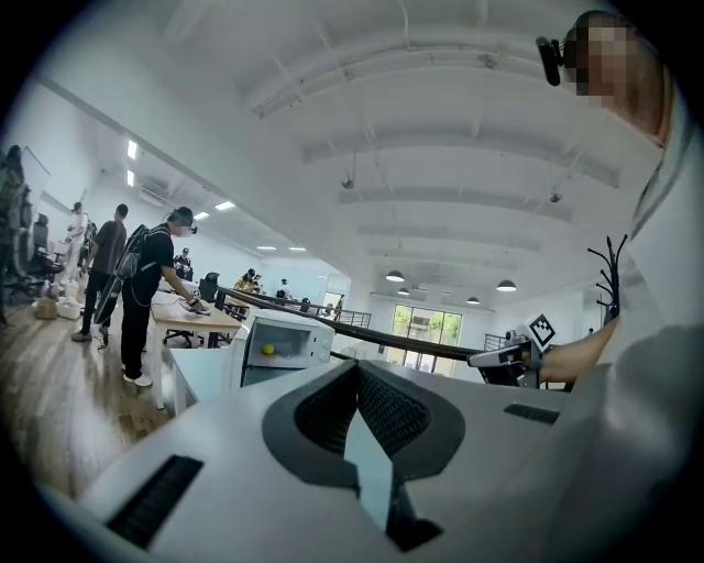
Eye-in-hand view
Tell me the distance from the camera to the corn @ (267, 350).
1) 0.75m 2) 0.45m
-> 1) 0.75m
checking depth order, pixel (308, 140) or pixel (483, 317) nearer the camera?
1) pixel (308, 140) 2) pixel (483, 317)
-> 1) pixel (308, 140)
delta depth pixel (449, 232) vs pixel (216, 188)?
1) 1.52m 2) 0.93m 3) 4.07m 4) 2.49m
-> 4) 2.49m
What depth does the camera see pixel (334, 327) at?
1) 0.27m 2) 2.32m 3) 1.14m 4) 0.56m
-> 3) 1.14m
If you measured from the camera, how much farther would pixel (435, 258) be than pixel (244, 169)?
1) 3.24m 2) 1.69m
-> 1) 3.24m
